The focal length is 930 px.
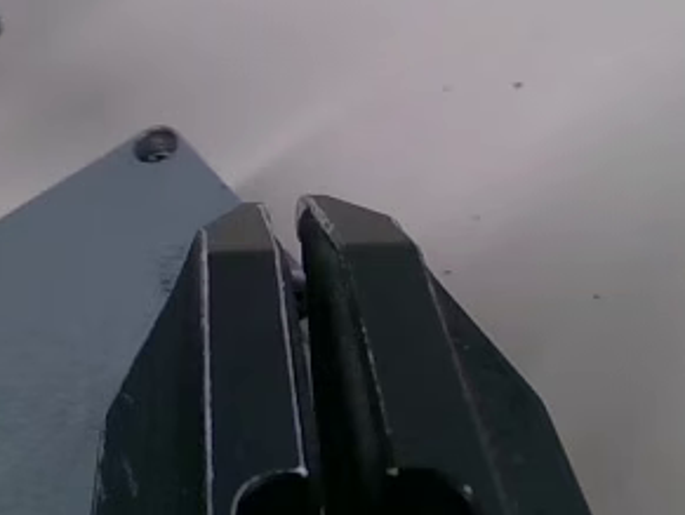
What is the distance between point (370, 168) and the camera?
0.693 feet

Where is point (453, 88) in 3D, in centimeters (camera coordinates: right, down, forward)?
(2.6, -4.0, 22.3)

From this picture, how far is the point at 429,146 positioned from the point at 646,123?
4.6 centimetres

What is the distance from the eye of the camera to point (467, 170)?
0.207 metres

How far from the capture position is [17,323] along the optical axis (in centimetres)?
12.3

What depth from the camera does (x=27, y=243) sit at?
132 millimetres

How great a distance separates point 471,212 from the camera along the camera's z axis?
199mm

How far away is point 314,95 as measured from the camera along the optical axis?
22.7 centimetres

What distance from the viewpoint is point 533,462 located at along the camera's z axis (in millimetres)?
67

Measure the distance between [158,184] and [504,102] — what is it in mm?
106

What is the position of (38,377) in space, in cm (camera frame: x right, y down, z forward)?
(-4.0, 1.6, 11.8)

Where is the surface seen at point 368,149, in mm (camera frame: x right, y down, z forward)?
(6, -25, 215)

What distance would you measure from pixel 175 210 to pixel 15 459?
0.042m

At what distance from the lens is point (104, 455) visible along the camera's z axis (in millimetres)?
64

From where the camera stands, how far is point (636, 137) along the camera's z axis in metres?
0.206
